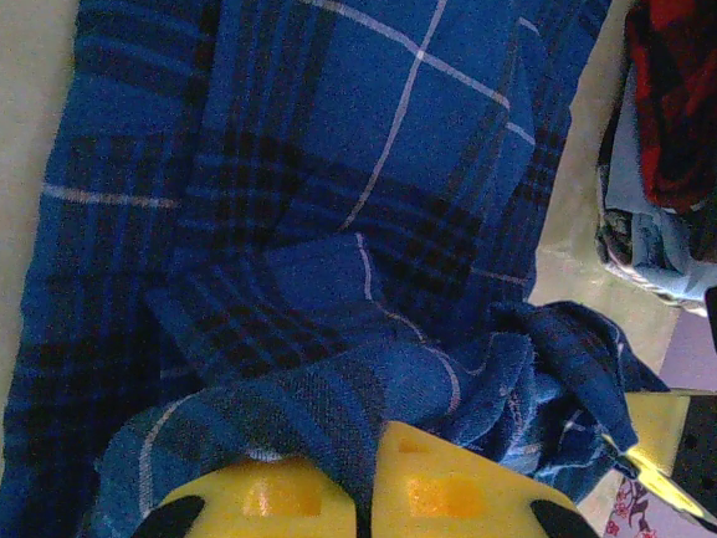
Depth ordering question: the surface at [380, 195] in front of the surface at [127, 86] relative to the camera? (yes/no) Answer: No.
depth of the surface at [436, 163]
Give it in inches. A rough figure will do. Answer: 8 in.
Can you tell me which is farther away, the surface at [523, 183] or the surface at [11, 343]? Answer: The surface at [523, 183].
